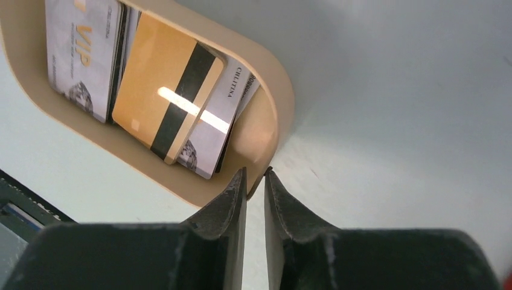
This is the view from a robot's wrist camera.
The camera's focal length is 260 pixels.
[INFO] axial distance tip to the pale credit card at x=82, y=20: 0.072 m
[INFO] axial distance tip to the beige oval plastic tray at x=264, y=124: 0.032 m
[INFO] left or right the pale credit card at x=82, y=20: left
